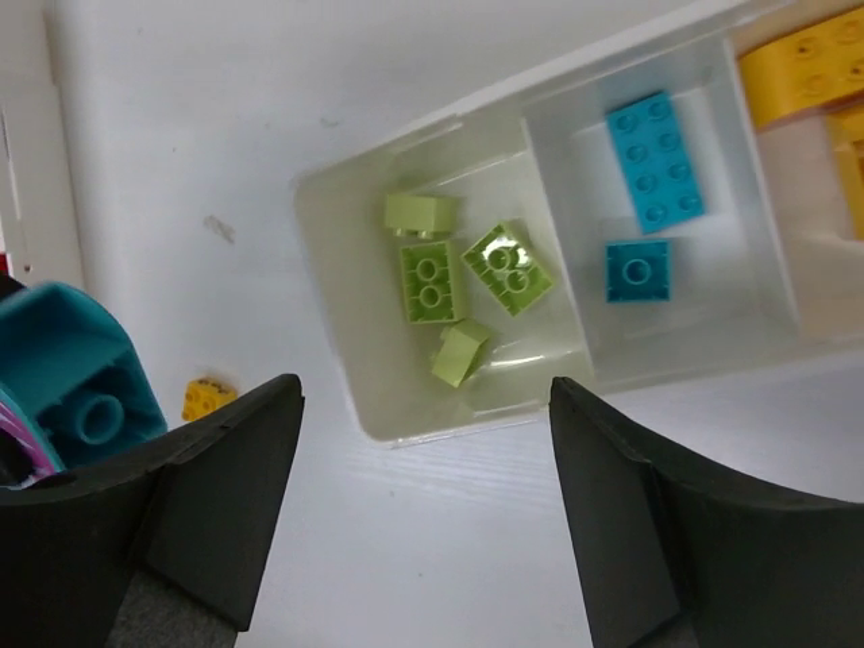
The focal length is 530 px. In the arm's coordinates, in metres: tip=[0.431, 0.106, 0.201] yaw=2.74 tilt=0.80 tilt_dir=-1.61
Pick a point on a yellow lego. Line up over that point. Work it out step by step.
Yellow lego: at (203, 397)
Spot straight below the gripper: (539, 315)
Error right in the picture ~ -0.246 m
Error up in the picture ~ -0.071 m
Picture right, in the arm's axes = (cos(yaw), sin(yaw)) = (cos(2.74), sin(2.74)) = (-0.920, 0.391)
Picture up, in the arm's axes = (-sin(yaw), cos(yaw)) = (-0.391, -0.920)
Move = error right * picture right + error up * picture up = -0.246 * (-0.920, 0.391) + (-0.071) * (-0.391, -0.920) = (0.254, -0.031) m
New position = tip + move = (0.431, 0.106) + (0.254, -0.031) = (0.685, 0.075) m
Distance to move = sqrt(0.254**2 + (-0.031)**2) = 0.256 m
Already lined up (within 0.02 m)? 0.256 >= 0.02, so no
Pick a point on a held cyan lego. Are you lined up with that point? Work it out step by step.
Held cyan lego: at (61, 378)
Spot straight below the gripper: (539, 315)
Error right in the picture ~ -0.076 m
Error up in the picture ~ 0.007 m, ignoring height (the point only appears below the landing spot because of the viewpoint)
Picture right, in the arm's axes = (cos(yaw), sin(yaw)) = (cos(2.74), sin(2.74)) = (-0.920, 0.391)
Picture up, in the arm's axes = (-sin(yaw), cos(yaw)) = (-0.391, -0.920)
Move = error right * picture right + error up * picture up = -0.076 * (-0.920, 0.391) + 0.007 * (-0.391, -0.920) = (0.067, -0.036) m
New position = tip + move = (0.431, 0.106) + (0.067, -0.036) = (0.498, 0.070) m
Distance to move = sqrt(0.067**2 + (-0.036)**2) = 0.076 m
Lined up (within 0.02 m)? 0.076 >= 0.02, so no
